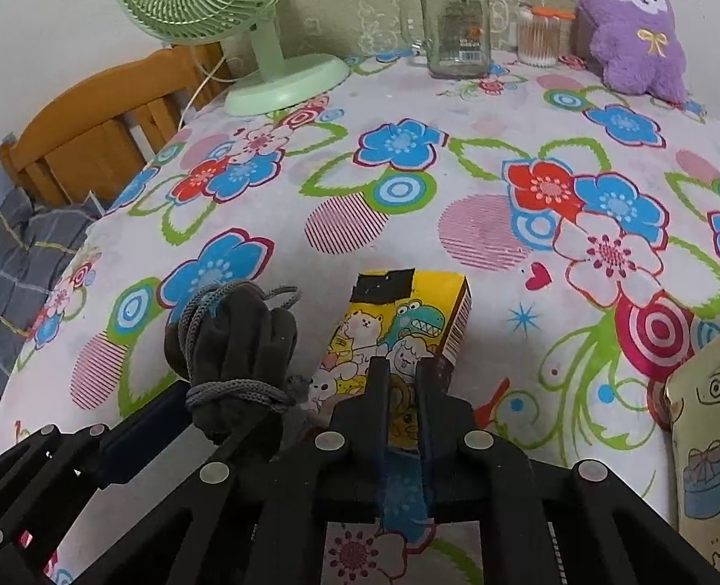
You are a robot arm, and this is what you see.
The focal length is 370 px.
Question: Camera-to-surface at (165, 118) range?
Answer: Looks like 0.58m.

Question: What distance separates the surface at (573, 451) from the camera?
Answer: The depth is 0.12m.

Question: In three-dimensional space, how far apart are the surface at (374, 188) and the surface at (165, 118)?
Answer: About 0.57m.

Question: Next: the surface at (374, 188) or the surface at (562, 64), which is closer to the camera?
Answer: I'd say the surface at (374, 188).

